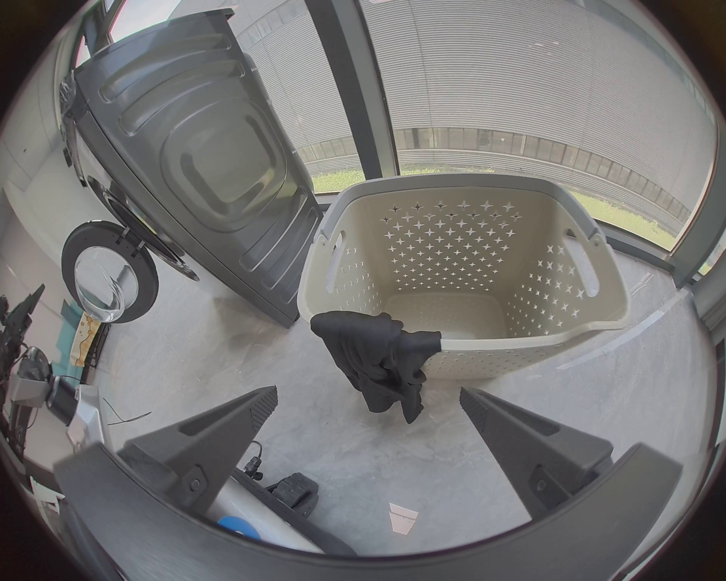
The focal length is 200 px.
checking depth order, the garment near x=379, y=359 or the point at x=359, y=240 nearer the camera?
garment near x=379, y=359
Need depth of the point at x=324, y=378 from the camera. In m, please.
0.506
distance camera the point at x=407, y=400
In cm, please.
29.2
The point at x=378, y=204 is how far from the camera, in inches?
13.0
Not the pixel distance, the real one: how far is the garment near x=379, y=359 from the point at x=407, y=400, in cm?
17.2
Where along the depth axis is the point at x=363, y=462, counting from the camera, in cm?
37.1
